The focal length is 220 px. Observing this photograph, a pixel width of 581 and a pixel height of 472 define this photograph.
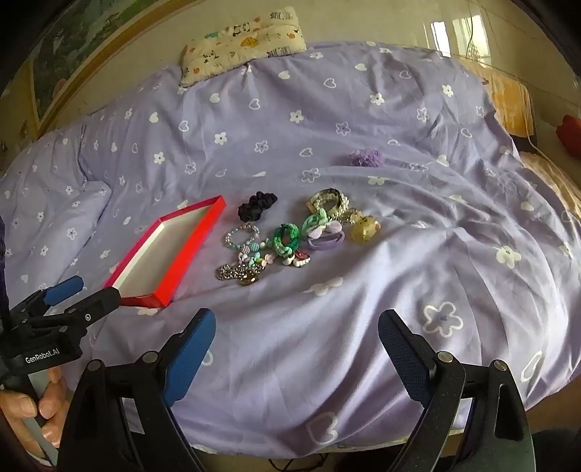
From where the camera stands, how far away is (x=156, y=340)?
0.192 meters

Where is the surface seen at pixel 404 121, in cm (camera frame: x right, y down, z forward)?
(30.6, -35.8, 49.6)

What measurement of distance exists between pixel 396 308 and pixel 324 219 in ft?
0.532

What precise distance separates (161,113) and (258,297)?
72.6 cm

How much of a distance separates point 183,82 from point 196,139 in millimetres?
253

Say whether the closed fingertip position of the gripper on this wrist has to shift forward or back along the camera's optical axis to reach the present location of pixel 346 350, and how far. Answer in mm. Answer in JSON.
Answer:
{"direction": "forward", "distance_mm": 39}

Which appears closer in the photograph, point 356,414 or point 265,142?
point 356,414

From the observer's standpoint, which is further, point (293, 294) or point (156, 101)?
point (156, 101)

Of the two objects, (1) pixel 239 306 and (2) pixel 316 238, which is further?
(2) pixel 316 238

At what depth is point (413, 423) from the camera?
11.3 centimetres

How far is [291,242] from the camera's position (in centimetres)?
28.4

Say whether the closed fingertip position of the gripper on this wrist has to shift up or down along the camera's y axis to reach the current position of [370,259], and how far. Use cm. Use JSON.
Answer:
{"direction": "up", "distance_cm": 2.6}

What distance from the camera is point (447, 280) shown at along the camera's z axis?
196 millimetres

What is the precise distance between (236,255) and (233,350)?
0.168 m

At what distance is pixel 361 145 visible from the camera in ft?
1.736

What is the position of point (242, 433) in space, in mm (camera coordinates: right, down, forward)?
(-48, 168, 147)

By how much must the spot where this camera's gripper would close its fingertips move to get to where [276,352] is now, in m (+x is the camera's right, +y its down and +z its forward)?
(-0.017, 0.053, 0.049)

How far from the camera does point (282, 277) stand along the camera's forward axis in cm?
25.4

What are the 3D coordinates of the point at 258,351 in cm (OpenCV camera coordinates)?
(-3.2, 9.0, 17.9)

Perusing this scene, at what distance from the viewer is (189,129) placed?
58.7cm

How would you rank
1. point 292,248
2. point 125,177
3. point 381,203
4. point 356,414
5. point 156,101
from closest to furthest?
point 356,414, point 292,248, point 381,203, point 156,101, point 125,177

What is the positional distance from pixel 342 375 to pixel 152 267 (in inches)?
15.19

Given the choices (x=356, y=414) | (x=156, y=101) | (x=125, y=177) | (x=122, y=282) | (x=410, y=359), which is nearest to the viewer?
(x=410, y=359)

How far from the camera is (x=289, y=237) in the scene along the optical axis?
0.298 meters

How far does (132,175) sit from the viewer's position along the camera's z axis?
648mm

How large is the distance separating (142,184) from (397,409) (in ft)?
2.938

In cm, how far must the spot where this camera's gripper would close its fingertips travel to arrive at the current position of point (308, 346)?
6.8
